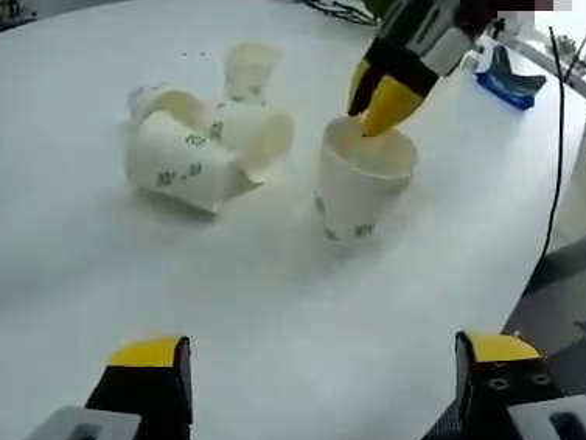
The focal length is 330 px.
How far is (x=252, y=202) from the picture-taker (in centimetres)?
30.6

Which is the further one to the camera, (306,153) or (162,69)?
(162,69)

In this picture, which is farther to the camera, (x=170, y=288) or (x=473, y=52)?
(x=473, y=52)

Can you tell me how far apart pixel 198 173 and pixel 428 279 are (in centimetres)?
21.7

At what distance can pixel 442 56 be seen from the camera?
0.168 meters

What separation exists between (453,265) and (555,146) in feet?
1.769

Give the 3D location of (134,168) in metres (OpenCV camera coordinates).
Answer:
(-0.134, -0.040, 0.252)

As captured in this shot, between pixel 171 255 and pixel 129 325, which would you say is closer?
pixel 129 325

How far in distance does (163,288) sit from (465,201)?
1.111 ft

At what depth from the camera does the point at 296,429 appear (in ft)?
0.597

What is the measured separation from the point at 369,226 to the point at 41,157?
14.18 inches

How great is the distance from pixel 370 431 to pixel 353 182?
171 mm

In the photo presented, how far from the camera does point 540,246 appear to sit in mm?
328

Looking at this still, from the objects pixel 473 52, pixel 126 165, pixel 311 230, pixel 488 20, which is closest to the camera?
pixel 488 20

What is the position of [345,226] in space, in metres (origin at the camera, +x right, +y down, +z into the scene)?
(0.039, 0.005, 0.243)

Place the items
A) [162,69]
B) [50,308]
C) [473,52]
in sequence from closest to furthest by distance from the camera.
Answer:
1. [50,308]
2. [162,69]
3. [473,52]

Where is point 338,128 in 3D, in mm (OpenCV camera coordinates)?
(33, -68, 236)

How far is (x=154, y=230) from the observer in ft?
0.873

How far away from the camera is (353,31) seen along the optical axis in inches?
30.33

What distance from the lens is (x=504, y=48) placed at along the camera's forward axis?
2.198 feet

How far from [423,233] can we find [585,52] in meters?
3.062

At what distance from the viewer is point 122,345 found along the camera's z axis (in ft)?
0.646

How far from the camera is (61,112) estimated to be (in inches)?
13.80
